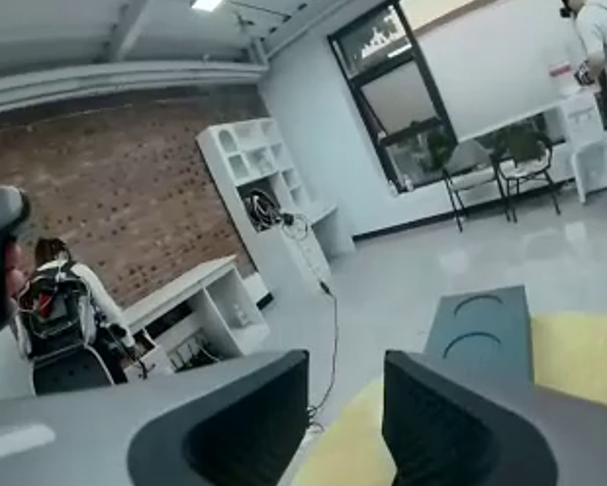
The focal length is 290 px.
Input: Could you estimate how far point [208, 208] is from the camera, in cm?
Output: approximately 290.3 cm
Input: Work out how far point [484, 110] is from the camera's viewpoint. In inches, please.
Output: approximately 98.7 in
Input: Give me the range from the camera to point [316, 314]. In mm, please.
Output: approximately 2432 mm
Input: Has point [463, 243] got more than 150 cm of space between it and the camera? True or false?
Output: true
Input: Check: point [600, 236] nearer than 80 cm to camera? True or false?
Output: false
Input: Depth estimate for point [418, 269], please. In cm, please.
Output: approximately 230.4 cm
